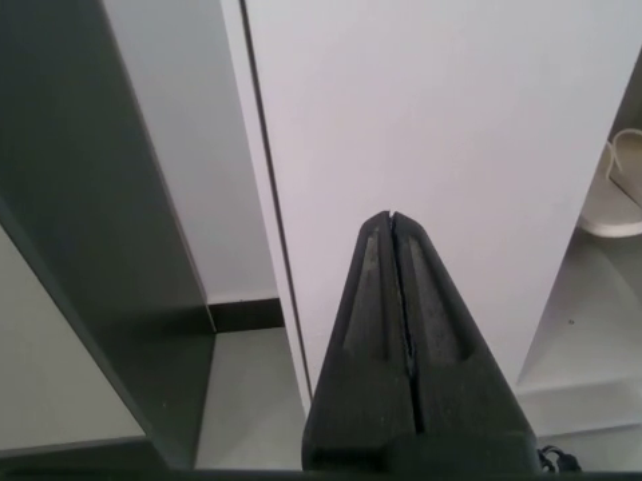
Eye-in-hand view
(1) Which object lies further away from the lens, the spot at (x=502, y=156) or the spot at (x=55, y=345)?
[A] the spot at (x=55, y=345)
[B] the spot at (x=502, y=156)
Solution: A
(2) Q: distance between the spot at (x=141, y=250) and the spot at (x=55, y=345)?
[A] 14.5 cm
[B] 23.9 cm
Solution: A
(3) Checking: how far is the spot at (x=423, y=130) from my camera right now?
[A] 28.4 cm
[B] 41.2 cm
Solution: A
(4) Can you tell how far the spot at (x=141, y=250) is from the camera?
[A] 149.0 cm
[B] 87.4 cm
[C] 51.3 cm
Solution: C
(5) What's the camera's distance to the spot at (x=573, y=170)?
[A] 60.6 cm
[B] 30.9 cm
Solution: B
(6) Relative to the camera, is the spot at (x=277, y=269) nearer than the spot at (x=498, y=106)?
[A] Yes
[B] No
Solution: B
